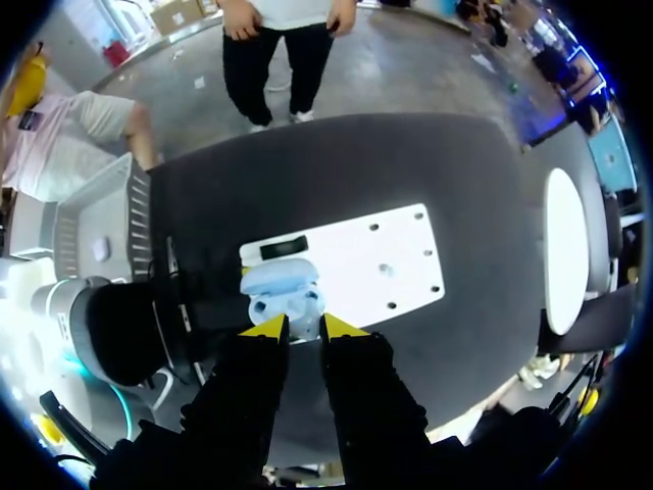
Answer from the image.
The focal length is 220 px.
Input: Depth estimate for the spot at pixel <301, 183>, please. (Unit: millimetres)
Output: 320
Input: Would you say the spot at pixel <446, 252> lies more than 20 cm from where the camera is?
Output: yes
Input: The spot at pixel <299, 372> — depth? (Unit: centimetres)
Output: 28.6
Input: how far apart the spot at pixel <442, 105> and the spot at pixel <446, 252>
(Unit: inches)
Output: 60.2
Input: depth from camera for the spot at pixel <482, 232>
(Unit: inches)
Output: 12.4
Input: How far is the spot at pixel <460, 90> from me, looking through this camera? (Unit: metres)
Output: 1.211
